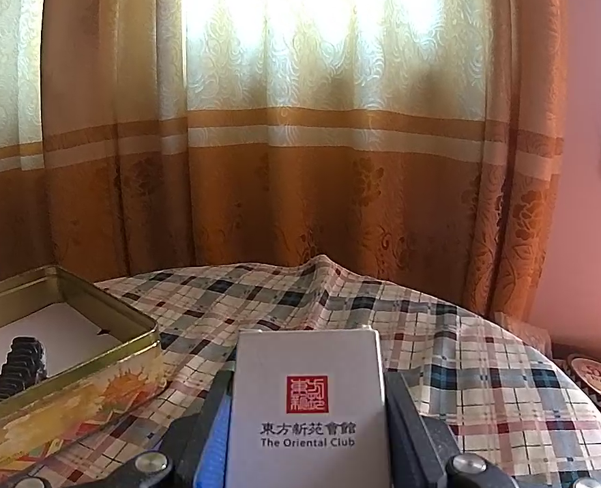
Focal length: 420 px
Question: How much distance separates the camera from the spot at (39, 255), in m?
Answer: ~0.888 m.

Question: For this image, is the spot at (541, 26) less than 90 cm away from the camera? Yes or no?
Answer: Yes.

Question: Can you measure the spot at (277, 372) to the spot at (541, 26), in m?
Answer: ~0.624 m.

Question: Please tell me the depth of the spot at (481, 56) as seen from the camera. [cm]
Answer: ~54.5 cm.

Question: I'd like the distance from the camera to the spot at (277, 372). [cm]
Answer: ~10.9 cm.

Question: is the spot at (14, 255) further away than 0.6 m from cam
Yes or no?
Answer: Yes.

